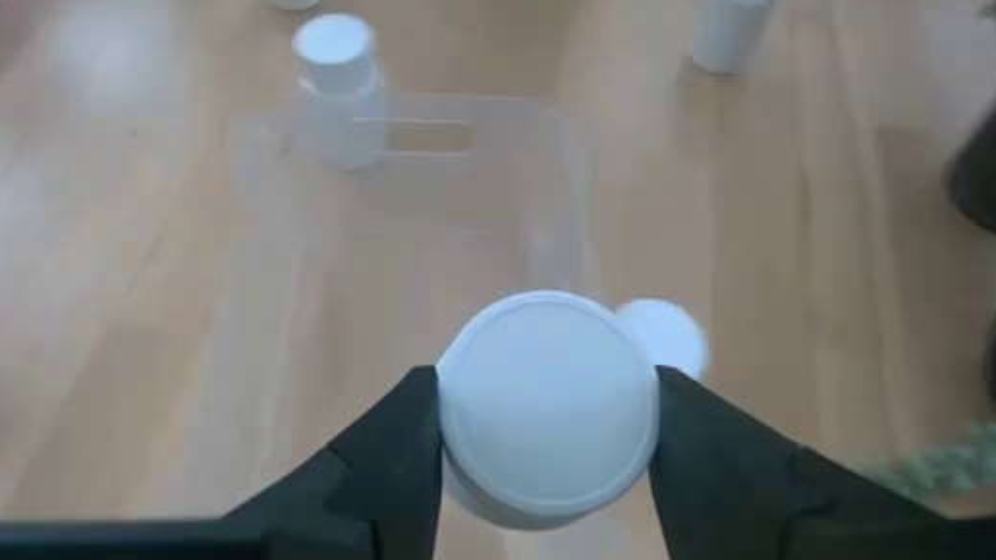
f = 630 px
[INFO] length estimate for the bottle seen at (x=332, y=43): 7 cm
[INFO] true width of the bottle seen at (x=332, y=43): 4 cm
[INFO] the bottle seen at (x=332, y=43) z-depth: 29 cm
